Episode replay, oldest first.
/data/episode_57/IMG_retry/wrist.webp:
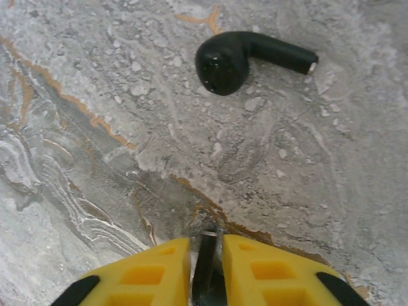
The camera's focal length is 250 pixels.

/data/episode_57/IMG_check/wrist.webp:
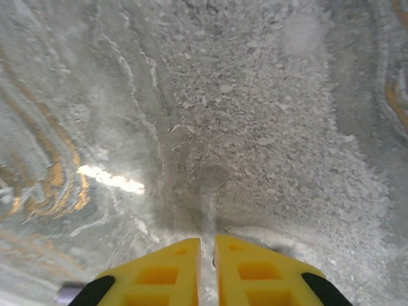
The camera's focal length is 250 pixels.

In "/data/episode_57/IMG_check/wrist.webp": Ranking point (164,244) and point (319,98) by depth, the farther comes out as point (164,244).
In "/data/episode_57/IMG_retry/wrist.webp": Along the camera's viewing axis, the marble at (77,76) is 9cm out.
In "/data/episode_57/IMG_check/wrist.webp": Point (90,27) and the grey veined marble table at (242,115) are 5cm apart.
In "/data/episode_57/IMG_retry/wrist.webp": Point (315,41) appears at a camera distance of 7cm.
